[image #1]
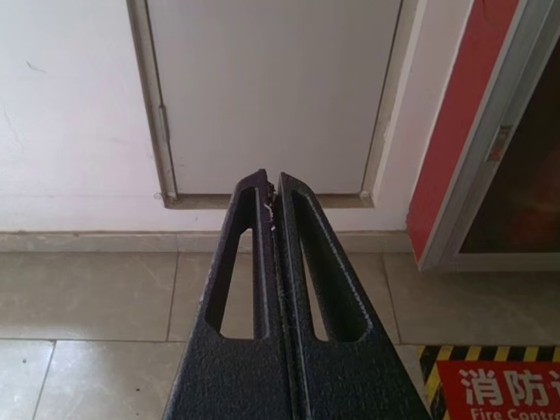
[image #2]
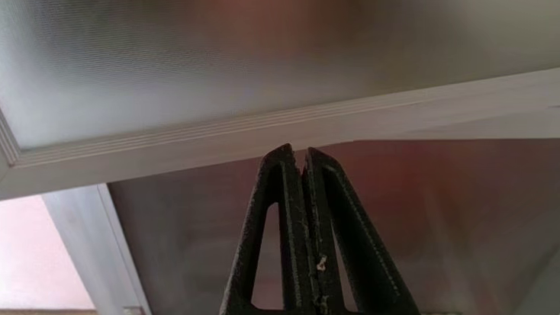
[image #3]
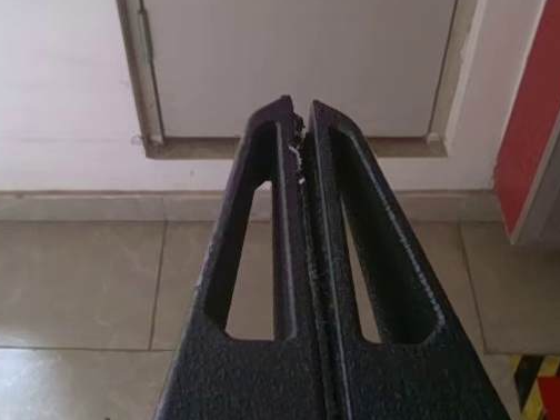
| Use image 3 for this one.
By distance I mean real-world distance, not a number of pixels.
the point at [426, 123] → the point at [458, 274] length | 12 inches |
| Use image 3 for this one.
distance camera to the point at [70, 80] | 48 inches |
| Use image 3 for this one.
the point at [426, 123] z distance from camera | 53 inches |
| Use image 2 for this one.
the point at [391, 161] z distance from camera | 18 inches |
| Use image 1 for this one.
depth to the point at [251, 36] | 41 inches |
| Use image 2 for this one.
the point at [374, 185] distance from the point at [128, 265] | 12 inches |
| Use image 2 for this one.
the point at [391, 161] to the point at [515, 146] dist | 4 inches |
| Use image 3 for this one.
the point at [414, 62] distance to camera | 49 inches |
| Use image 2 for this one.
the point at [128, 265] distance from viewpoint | 23 inches |
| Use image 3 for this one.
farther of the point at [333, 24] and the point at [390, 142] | The point at [390, 142] |
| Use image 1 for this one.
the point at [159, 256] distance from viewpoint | 57 inches |
